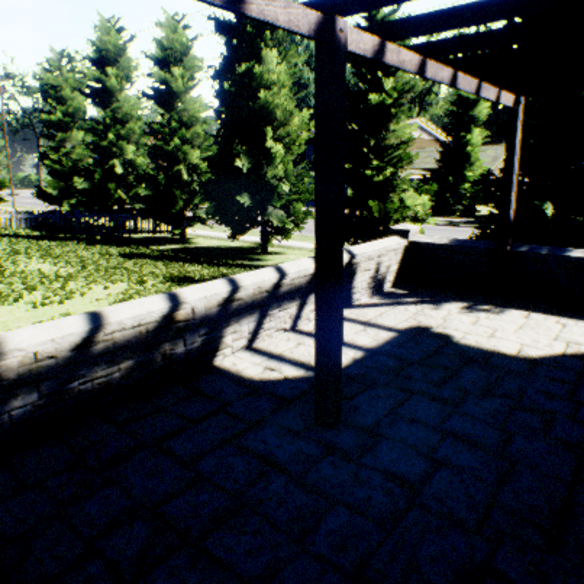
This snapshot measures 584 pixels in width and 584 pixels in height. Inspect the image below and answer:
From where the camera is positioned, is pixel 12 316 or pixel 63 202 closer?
pixel 12 316

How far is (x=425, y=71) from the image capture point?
13.9 feet

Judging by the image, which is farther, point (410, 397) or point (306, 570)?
point (410, 397)

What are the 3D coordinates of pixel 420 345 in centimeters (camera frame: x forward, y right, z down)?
(549, 149, 61)

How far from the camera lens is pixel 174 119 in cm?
2127

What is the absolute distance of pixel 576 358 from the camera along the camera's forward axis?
5.12m

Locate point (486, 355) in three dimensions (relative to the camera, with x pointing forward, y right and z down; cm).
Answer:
(520, 212, 68)

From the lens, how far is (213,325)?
4.93 metres

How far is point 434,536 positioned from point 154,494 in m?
1.70

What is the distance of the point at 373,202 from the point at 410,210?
171 centimetres

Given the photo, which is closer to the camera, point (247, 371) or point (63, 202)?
point (247, 371)

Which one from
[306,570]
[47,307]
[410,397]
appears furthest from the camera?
[47,307]

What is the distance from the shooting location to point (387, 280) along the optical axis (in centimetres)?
792

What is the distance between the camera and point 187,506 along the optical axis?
295 cm

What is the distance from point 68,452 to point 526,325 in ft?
17.9

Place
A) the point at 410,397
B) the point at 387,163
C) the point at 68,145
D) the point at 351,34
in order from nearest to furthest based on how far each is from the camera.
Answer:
the point at 351,34 → the point at 410,397 → the point at 387,163 → the point at 68,145

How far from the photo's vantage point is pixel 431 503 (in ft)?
9.78

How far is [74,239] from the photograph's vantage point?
18374mm

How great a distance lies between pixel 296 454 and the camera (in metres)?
3.46

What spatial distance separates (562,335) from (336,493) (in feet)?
13.6

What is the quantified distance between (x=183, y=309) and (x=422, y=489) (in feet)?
8.67

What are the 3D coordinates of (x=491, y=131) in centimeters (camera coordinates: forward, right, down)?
(7388, 3234, -2621)

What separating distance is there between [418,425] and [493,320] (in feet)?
10.1
